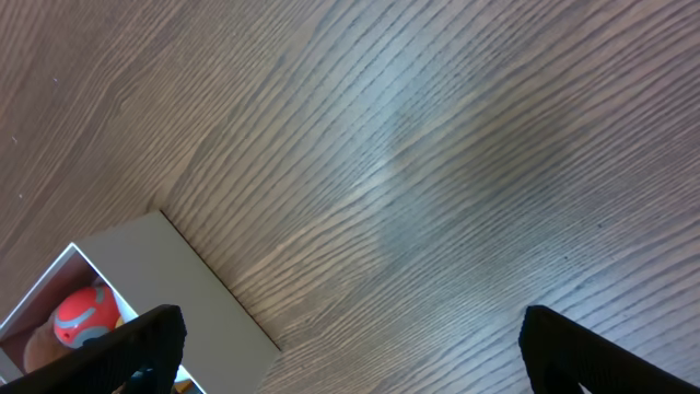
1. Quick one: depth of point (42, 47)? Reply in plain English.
The range from the camera to point (42, 47) is 34.4 centimeters.
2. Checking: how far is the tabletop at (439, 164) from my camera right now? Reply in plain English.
From the viewpoint of this photo, the tabletop at (439, 164) is 28.0 centimeters away.
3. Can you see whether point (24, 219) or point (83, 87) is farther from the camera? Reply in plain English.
Between point (24, 219) and point (83, 87), the greater distance from the camera belongs to point (24, 219).
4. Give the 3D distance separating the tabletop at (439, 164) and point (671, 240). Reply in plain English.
The real-world distance between the tabletop at (439, 164) and point (671, 240) is approximately 17.3 centimeters.
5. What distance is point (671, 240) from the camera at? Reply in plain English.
The depth at point (671, 240) is 25.4 centimeters.
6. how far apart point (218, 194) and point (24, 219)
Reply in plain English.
From point (218, 194) to point (24, 219) it is 26.2 centimeters.
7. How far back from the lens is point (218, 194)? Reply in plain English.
The distance from the camera to point (218, 194) is 33.5 centimeters.
